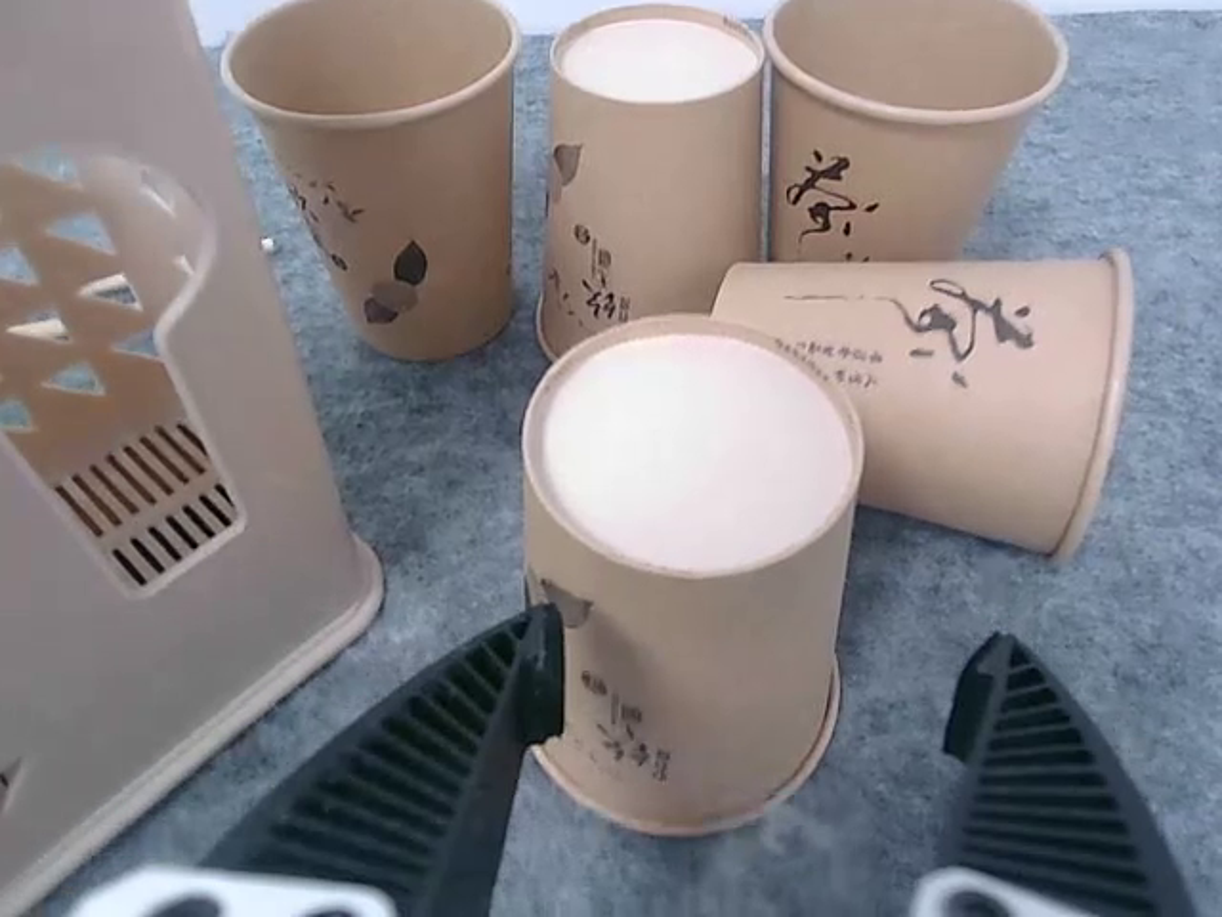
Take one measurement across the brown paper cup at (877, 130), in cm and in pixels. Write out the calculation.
Physical size ≈ 5.9 cm
Opposite edges: (772, 130), (1022, 130)
Size in the image = 1022 - 772 = 250 px
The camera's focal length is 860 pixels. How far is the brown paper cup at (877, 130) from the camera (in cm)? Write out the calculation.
Depth = focal length · physical size / size in the image = 860 · 5.9 / 250 = 20.3 cm
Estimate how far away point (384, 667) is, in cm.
19.8
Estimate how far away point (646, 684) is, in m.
0.15
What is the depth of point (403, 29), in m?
0.24
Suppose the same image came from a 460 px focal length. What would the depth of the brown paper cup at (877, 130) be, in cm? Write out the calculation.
Depth = focal length · physical size / size in the image = 460 · 5.9 / 250 = 10.9 cm
